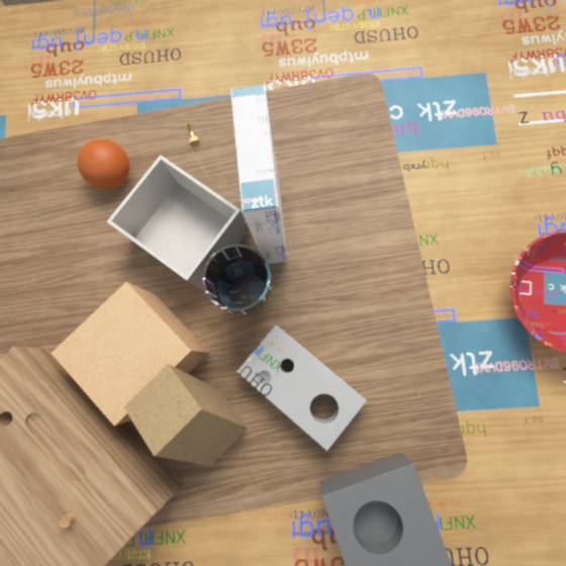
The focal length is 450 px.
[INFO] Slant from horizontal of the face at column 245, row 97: 0 deg
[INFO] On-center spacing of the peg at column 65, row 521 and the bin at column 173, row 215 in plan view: 8.7 inches
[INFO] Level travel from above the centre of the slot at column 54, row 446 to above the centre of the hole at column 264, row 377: 5.8 inches
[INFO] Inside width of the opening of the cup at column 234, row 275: 1.7 inches
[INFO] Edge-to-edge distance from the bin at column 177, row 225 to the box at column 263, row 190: 0.4 inches
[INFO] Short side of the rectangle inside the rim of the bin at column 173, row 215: 2.5 inches
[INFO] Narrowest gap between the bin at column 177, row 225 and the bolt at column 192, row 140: 1.4 inches
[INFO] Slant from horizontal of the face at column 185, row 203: 0 deg
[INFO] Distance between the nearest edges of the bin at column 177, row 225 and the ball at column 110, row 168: 1.3 inches
